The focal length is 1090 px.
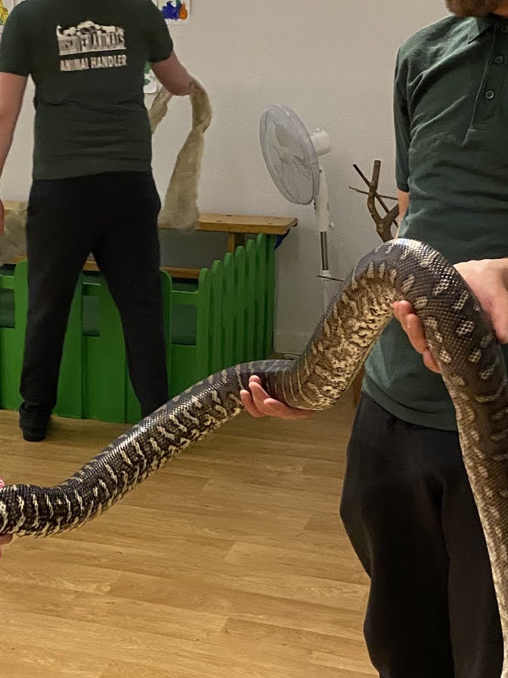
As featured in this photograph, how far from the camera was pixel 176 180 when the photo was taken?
482 centimetres

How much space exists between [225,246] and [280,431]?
1.38 meters

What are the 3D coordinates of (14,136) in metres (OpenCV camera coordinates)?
(-1.19, -1.00, 5.36)

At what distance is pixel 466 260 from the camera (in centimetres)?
160

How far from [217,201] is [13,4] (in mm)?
1380

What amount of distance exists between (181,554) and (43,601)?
48 centimetres

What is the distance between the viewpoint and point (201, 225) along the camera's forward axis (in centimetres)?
510

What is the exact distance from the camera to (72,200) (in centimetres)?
385

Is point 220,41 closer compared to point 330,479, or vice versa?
point 330,479

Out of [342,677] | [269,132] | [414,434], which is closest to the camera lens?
[414,434]

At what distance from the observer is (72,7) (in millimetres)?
3747

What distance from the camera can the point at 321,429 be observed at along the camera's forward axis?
4.35 metres

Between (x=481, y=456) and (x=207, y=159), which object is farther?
(x=207, y=159)

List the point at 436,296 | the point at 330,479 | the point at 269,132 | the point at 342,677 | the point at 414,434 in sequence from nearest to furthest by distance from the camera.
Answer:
the point at 436,296 → the point at 414,434 → the point at 342,677 → the point at 330,479 → the point at 269,132

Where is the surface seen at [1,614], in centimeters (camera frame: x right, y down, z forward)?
(-67, 73, 285)

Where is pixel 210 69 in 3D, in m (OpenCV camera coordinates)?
(-0.21, -1.27, 5.20)

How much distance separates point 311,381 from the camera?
184 centimetres

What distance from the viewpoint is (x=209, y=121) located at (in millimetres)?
4790

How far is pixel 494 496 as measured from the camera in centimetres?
154

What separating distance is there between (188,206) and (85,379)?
1008mm

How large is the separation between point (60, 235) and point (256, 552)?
1365 mm

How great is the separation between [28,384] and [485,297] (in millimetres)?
2927

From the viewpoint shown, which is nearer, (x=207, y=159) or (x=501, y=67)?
(x=501, y=67)
